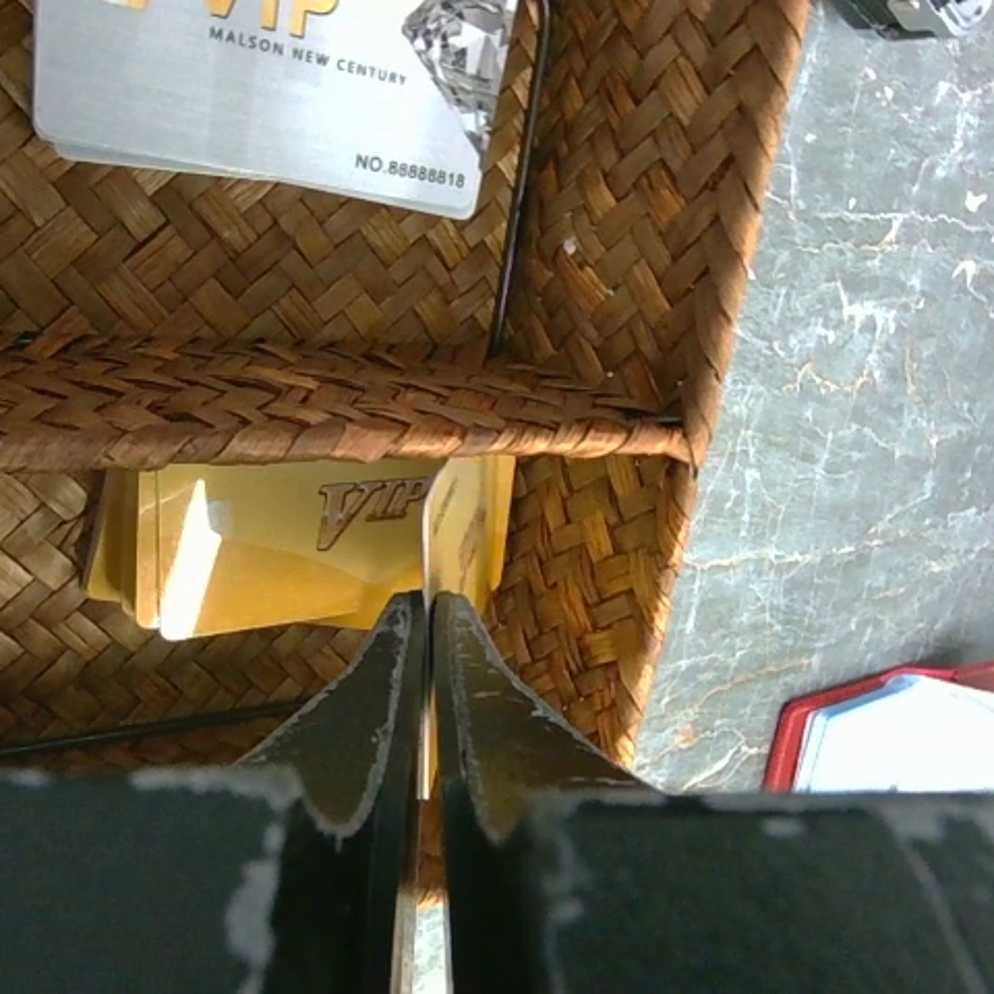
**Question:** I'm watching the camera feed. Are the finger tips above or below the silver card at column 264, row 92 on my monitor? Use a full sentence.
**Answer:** In the image, the finger tips are below the silver card at column 264, row 92.

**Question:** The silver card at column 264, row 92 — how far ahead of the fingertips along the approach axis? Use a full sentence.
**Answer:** The forward offset of the silver card at column 264, row 92 from the gripper's fingertips along the gripper's axis is 7.9 centimetres.

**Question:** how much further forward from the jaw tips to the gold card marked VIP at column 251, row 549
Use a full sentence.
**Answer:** The gold card marked VIP at column 251, row 549 lies ahead of the gripper tips, along the gripper axis, by 3.1 centimetres.

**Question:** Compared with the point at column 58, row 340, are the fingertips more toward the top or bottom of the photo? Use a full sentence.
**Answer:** The fingertips are closer to the bottom edge than the point at column 58, row 340.

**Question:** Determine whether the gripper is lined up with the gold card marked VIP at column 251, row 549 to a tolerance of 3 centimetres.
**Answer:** no

